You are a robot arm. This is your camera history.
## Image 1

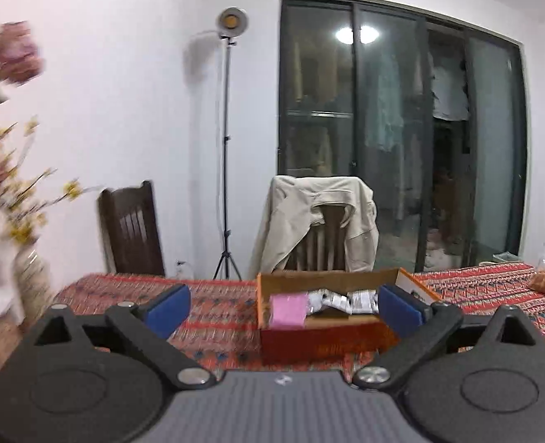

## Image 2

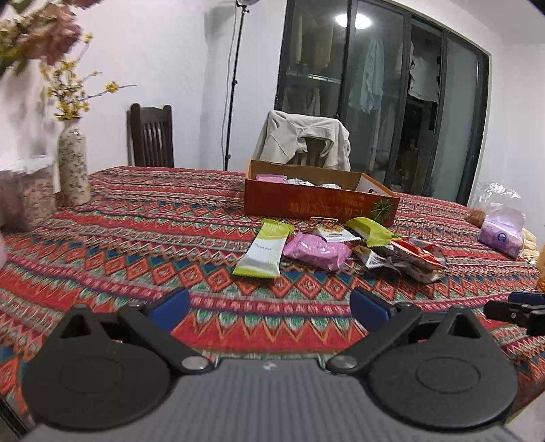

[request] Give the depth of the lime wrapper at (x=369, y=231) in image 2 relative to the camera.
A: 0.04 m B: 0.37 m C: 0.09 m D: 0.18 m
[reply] B
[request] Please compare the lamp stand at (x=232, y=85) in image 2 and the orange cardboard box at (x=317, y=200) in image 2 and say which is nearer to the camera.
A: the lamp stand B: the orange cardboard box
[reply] B
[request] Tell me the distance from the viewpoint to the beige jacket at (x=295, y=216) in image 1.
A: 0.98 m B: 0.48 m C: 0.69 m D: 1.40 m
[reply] D
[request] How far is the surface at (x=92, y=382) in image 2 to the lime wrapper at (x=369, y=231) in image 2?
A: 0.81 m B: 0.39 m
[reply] B
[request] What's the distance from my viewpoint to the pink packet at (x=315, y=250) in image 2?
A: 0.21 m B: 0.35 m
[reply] B
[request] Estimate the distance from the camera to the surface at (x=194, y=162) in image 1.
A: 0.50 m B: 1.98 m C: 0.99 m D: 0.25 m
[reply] B
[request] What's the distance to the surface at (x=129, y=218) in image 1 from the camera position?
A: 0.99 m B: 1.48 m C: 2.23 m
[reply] A
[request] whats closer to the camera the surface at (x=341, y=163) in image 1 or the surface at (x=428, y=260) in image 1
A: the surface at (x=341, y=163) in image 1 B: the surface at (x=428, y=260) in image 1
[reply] A
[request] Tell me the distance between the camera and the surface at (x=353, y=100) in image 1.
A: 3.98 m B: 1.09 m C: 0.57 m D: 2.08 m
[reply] D
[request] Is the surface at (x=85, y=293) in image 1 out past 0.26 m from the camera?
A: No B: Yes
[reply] B
